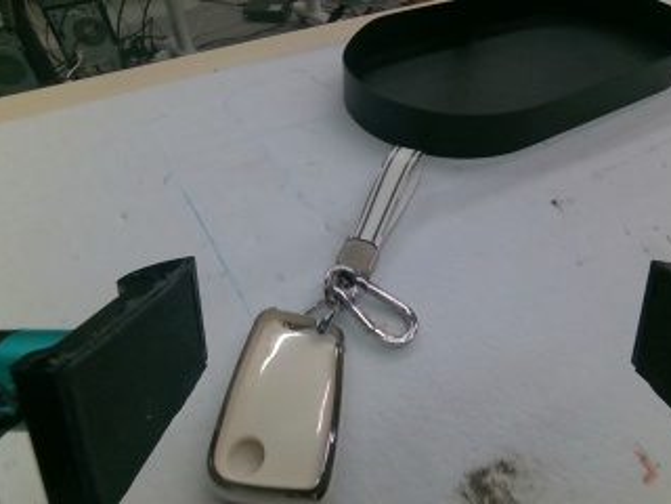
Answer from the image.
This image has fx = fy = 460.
- Which of these is closer to the viewer: pixel x=323, y=133 or the cream key fob at x=275, y=414?
- the cream key fob at x=275, y=414
- How long would a straight line from pixel x=611, y=290 to the cream key fob at x=275, y=414 be?
- ~6.2 inches
- Relative to the camera, is pixel x=546, y=173 farther off than pixel x=611, y=290?
- yep
- Tell me the distance from the viewpoint to pixel x=189, y=215.
- ~9.7 inches
- Distance of pixel x=583, y=173 from the lens?
- ~10.2 inches
- How far from the camera would you say pixel x=223, y=381 is?
- ~7.1 inches
